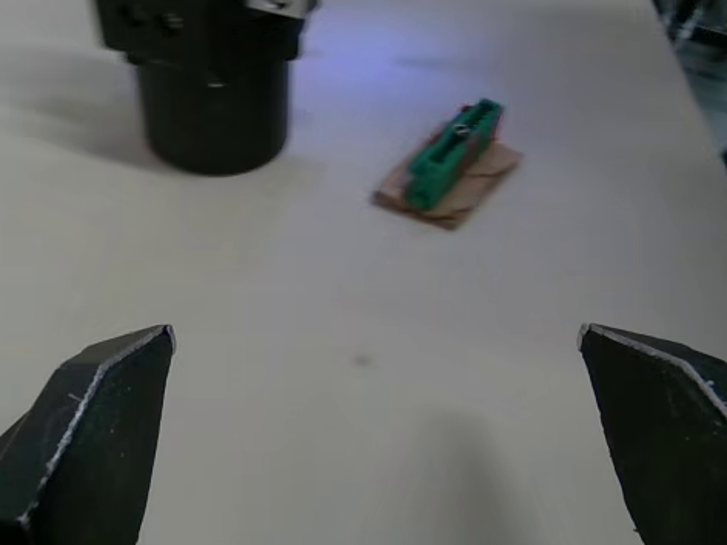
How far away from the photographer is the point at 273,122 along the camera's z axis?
18.4 cm

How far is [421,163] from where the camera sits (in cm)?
17.9

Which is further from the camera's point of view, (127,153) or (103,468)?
(127,153)

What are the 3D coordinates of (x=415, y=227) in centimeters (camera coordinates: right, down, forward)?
(1.5, -1.3, 18.1)

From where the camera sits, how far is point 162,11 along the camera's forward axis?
0.148m

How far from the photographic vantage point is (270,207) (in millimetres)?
181

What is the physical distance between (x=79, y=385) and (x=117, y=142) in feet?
0.465

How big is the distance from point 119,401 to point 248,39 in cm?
11.1

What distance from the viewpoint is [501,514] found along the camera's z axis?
0.118 m

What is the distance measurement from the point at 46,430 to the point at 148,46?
0.119 meters

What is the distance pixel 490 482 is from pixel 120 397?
0.257 feet

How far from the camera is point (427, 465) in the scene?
125mm

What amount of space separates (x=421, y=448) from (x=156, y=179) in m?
0.115

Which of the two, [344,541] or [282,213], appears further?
[282,213]

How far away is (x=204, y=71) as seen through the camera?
0.510 feet

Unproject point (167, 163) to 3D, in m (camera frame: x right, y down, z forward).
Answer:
(-0.062, -0.034, 0.188)

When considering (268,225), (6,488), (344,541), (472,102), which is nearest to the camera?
(6,488)

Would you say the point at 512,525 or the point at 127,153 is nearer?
the point at 512,525

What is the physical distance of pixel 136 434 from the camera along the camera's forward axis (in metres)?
0.082

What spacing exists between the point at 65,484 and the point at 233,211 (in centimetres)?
12.2

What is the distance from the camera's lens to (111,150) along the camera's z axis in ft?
0.623

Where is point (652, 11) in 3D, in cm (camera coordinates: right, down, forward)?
(14.1, -12.7, 30.8)

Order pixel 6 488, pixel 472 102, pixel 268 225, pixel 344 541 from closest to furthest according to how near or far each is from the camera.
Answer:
pixel 6 488 < pixel 344 541 < pixel 268 225 < pixel 472 102
